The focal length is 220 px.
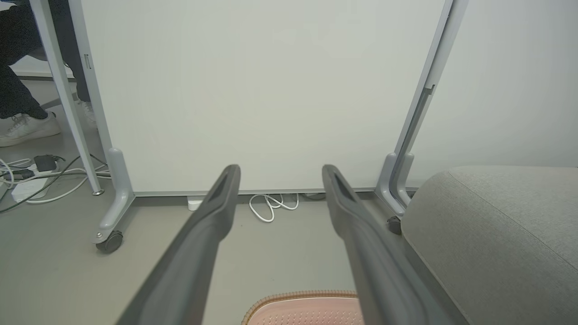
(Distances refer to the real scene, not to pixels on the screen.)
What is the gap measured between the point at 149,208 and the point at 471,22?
1.230 m

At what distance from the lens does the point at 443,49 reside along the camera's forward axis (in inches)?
27.03

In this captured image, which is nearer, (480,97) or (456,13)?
(456,13)

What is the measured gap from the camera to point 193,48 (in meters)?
0.572

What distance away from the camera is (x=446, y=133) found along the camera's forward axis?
0.842m

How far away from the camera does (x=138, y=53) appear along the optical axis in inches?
21.82

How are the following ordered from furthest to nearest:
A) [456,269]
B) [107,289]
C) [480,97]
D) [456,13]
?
[480,97] > [456,13] > [107,289] > [456,269]

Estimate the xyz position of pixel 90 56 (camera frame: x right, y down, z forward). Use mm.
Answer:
(-506, -254, 535)

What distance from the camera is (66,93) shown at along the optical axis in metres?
0.675

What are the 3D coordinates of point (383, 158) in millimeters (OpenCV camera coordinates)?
(364, 9, 850)

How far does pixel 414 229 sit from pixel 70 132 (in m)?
1.798

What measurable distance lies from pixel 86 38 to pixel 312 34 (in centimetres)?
57.5

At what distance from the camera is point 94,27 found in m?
0.510

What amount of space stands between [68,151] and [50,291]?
855mm

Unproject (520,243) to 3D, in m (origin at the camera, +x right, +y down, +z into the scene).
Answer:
(0.403, 0.152, 0.362)

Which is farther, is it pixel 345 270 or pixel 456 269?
pixel 345 270

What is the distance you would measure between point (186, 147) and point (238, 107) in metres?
0.211

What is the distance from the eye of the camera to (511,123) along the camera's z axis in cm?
86.0

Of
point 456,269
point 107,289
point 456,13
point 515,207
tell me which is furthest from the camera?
point 456,13

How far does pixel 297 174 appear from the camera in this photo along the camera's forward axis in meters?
0.818

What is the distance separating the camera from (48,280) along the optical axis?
0.517 m

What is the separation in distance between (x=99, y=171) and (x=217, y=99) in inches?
27.06

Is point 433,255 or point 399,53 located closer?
point 433,255
